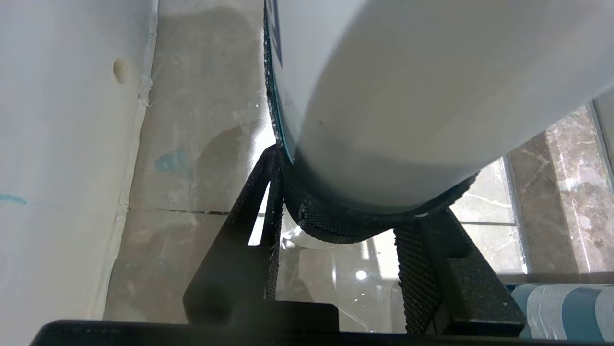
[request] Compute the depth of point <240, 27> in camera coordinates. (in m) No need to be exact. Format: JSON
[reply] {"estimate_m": 0.30}
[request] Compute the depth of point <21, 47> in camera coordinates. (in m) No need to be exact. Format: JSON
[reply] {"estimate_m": 0.15}
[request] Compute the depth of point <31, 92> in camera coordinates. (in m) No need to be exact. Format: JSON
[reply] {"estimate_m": 0.16}
